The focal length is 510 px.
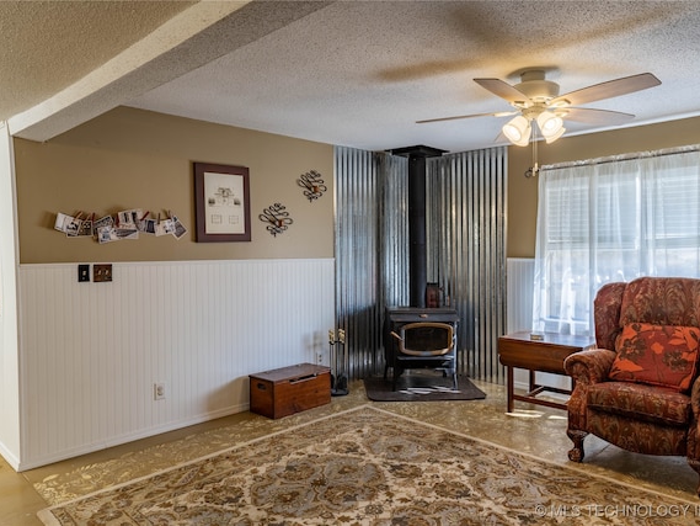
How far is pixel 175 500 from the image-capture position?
269 cm

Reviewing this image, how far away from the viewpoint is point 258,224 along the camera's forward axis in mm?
4340

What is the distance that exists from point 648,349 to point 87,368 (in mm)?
3604

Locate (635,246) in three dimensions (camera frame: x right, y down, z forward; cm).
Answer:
(231, -13, 405)

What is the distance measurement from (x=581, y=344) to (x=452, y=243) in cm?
197

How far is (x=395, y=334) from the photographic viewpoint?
15.1ft

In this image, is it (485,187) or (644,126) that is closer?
(644,126)

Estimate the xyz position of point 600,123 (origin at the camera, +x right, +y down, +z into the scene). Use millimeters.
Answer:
(1540, -853, 3074)

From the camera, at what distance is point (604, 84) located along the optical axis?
2.40 metres

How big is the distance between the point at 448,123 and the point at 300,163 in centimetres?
138

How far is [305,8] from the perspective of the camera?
5.03ft

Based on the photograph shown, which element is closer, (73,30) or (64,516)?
(73,30)

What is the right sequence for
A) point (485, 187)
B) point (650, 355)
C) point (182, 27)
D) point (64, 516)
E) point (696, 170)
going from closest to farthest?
1. point (182, 27)
2. point (64, 516)
3. point (650, 355)
4. point (696, 170)
5. point (485, 187)

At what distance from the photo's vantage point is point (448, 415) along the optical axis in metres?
3.99

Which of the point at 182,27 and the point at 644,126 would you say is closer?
the point at 182,27

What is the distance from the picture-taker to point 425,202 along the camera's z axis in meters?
5.11

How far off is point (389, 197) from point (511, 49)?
115 inches

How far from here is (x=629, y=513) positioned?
2.48 metres

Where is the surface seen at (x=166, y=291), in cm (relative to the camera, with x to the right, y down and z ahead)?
(-134, 21, 377)

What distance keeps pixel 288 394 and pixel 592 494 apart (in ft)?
7.41

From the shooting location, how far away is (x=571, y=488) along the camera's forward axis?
2.73m

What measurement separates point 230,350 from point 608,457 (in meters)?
2.84

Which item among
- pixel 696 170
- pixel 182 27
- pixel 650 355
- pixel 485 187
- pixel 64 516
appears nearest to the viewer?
pixel 182 27
